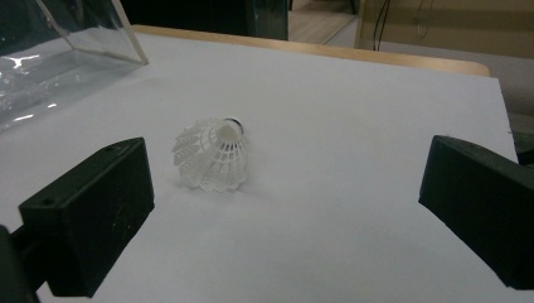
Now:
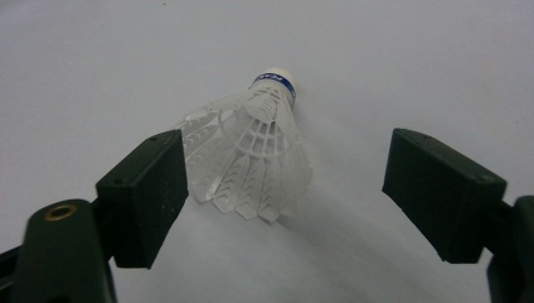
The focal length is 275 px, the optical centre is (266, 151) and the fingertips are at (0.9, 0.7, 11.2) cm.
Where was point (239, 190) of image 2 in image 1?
[215, 179]
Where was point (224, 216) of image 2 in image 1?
[207, 193]
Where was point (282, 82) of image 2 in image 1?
[235, 124]
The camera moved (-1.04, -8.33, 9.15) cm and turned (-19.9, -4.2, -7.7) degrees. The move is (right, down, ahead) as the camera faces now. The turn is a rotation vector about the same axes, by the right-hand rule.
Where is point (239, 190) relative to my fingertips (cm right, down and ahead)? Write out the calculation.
Same point in image 1: (215, 179)
Lens distortion: small
With the camera's turn undone = (215, 179) rotated by (19.9, 4.2, 7.7) degrees = (238, 76)
Shift in y = 76 − 190 = -114 px
Pixels from centre = 76 − 151 = -75 px
Depth = (focal length × move down − pixels from centre × move ahead) ÷ shift = (275 × (-8.33) − (-75) × 9.15) ÷ (-114) = (-2290.75 − (-686.25)) ÷ (-114) = -1604.5 ÷ (-114) = 14.1 cm
Right of the camera = (x − centre x) × depth ÷ focal length = (239 − 266) × 14.1 ÷ 275 = -1.4 cm
Down from the camera = (y − centre y) × depth ÷ focal length = (190 − 151) × 14.1 ÷ 275 = 2.0 cm
From the fingertips = (right, down, depth) − fingertips = (-1.4, 2.0, 14.1) − (0.9, 0.7, 11.2) = (-2.3, 1.3, 2.9) cm
Between the fingers? no
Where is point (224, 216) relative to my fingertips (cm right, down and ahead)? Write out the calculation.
Same point in image 1: (207, 193)
Lens distortion: small
With the camera's turn undone = (207, 193) rotated by (19.9, 4.2, 7.7) degrees = (229, 90)
Shift in y = 90 − 216 = -126 px
Pixels from centre = 90 − 151 = -61 px
Depth = (focal length × move down − pixels from centre × move ahead) ÷ shift = (275 × (-8.33) − (-61) × 9.15) ÷ (-126) = (-2290.75 − (-558.15)) ÷ (-126) = -1732.6 ÷ (-126) = 13.8 cm
Right of the camera = (x − centre x) × depth ÷ focal length = (224 − 266) × 13.8 ÷ 275 = -2.1 cm
Down from the camera = (y − centre y) × depth ÷ focal length = (216 − 151) × 13.8 ÷ 275 = 3.3 cm
From the fingertips = (right, down, depth) − fingertips = (-2.1, 3.3, 13.8) − (0.9, 0.7, 11.2) = (-3.0, 2.6, 2.6) cm
Between the fingers? no
